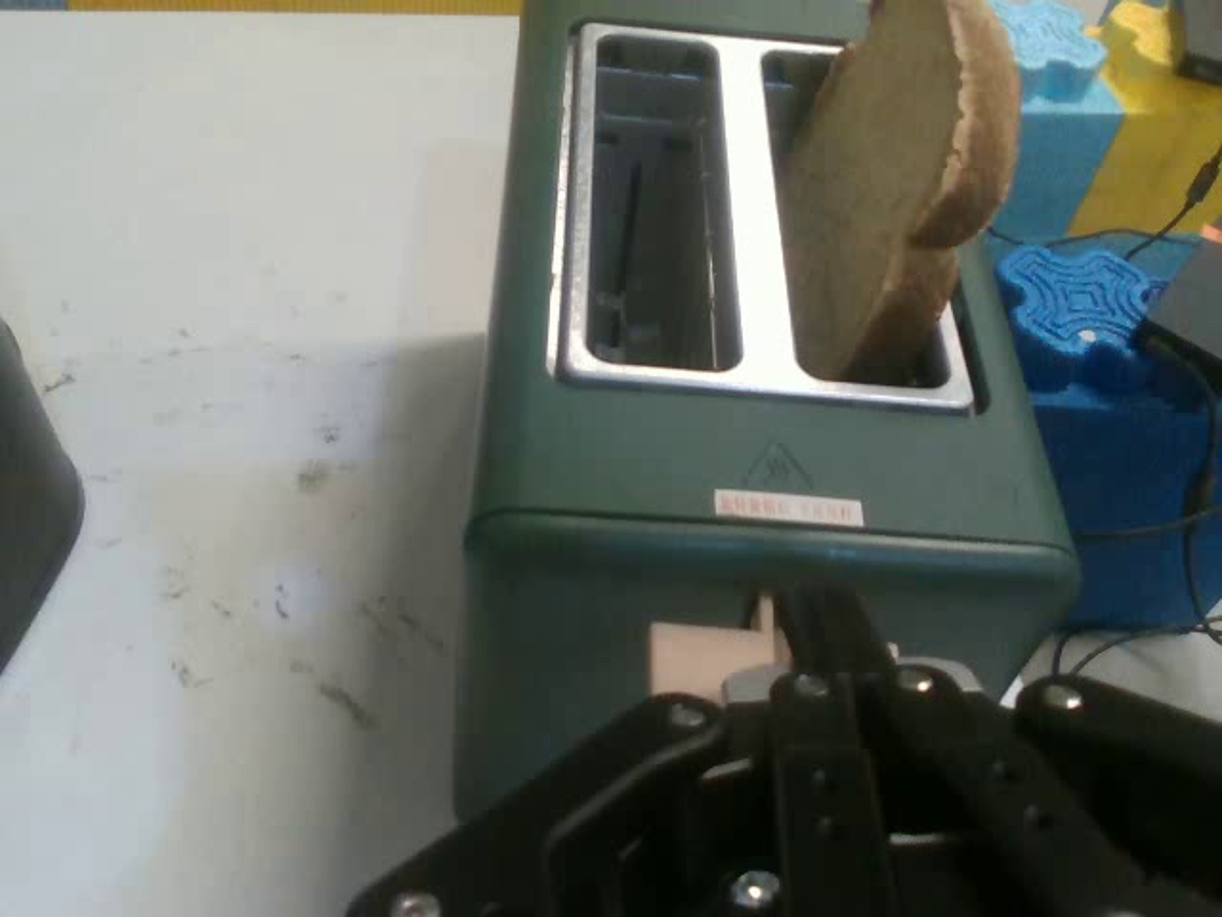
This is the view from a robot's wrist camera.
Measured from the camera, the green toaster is 23.6 cm away.
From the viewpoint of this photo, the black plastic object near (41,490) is 36.6 cm away.
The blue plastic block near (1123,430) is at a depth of 84.3 cm.
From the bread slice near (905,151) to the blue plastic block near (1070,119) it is 89.7 cm.
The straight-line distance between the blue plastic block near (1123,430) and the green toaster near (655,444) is 70.7 cm.
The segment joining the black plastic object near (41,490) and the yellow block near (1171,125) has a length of 104.5 cm.
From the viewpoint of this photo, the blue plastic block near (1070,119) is 105.9 cm away.
